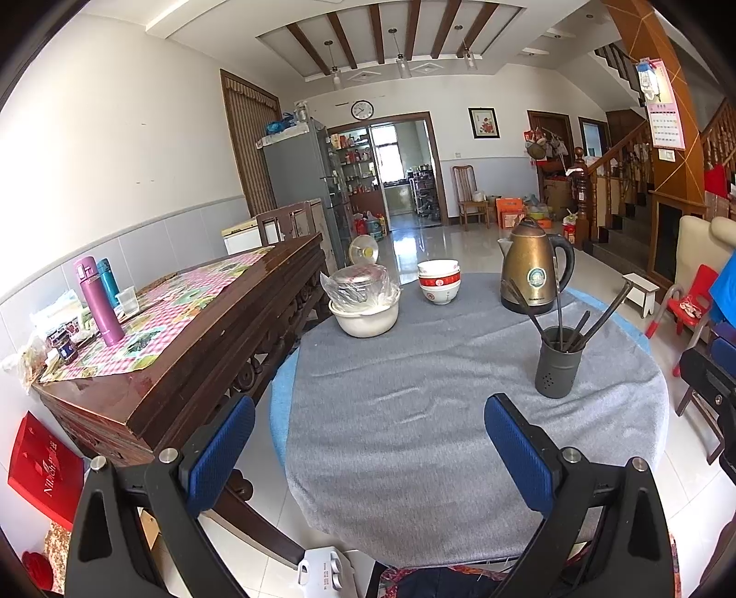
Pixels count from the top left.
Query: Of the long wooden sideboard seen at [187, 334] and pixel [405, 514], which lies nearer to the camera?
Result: Pixel [405, 514] is in front.
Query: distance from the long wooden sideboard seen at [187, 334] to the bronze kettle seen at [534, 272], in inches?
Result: My estimate is 29.3 inches.
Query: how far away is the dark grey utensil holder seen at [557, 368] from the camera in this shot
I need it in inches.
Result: It's 14.4 inches away.
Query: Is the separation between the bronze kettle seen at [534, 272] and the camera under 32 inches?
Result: yes
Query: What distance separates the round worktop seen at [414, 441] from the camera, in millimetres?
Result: I'd estimate 396 millimetres.
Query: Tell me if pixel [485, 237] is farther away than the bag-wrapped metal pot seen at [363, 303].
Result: yes
